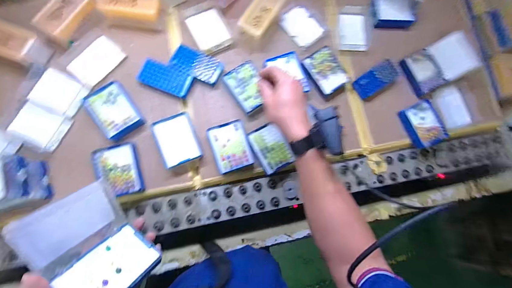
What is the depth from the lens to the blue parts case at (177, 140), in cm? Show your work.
Opposite edges: (168, 117), (185, 163)
Actual size across the line of sight ≈ 10.8 cm
Apparent size = √((185 − 168)² + (163 − 117)²) = 49 px
Focal length ≈ 220 px
Distance = focal length × actual size / apparent size = 220 × 10.8 / 49 = 48.5 cm
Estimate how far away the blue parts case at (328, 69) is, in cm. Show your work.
Opposite edges: (313, 52), (338, 90)
Actual size across the line of sight ≈ 11.0 cm
Apparent size = √((338 − 313)² + (90 − 52)²) = 45 px
Distance = focal length × actual size / apparent size = 220 × 11.0 / 45 = 53.8 cm
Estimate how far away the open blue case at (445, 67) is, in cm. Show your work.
Opposite edges: (408, 80), (472, 45)
Actual size across the line of sight ≈ 18.8 cm
Apparent size = √((472 − 408)² + (80 − 45)²) = 73 px
Distance = focal length × actual size / apparent size = 220 × 18.8 / 73 = 56.7 cm
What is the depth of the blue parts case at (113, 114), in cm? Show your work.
Opposite edges: (98, 88), (127, 134)
Actual size across the line of sight ≈ 11.8 cm
Apparent size = √((127 − 98)² + (134 − 88)²) = 54 px
Distance = focal length × actual size / apparent size = 220 × 11.8 / 54 = 48.1 cm
